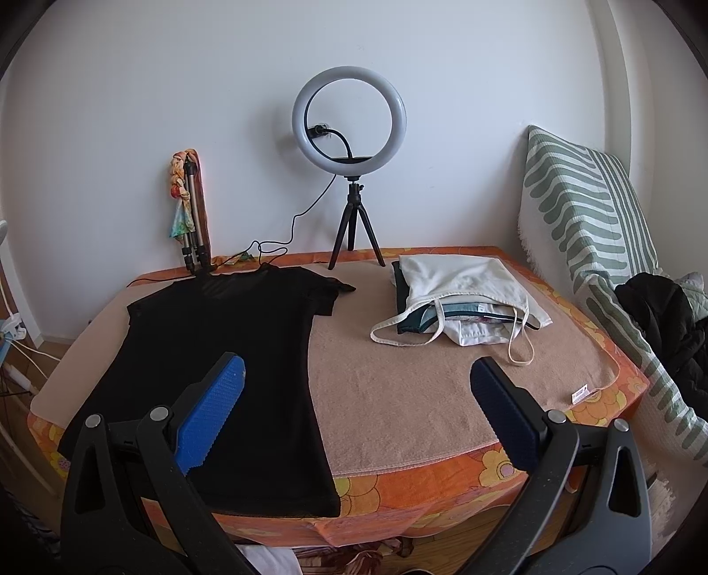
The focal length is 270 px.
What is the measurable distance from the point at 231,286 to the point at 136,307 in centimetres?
25.5

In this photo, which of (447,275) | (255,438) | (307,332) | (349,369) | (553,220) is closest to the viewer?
(255,438)

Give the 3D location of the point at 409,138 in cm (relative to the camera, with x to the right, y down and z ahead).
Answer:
(13.7, -36.7, 62.9)

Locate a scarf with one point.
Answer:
(180, 222)

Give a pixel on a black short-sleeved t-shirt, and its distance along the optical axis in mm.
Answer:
(269, 369), 349 mm

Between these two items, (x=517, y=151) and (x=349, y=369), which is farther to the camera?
(x=517, y=151)

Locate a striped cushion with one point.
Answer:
[589, 208]

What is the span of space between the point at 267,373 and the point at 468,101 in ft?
2.59

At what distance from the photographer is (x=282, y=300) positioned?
505mm

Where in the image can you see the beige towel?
(398, 389)

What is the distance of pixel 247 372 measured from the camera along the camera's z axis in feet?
1.12

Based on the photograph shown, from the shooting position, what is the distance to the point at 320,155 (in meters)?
0.56

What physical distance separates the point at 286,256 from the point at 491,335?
0.55m

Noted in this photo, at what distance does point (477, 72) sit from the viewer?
53.5cm

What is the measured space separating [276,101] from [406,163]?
37.4cm

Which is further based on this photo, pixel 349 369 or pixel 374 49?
pixel 374 49

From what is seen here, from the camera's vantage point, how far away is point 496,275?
465 mm

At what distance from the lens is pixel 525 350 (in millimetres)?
361

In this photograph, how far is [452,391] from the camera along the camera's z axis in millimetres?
313

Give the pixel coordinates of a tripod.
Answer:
[354, 197]

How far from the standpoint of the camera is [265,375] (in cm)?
33.9

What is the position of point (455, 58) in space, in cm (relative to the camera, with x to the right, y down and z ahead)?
(26.8, -60.0, 51.6)
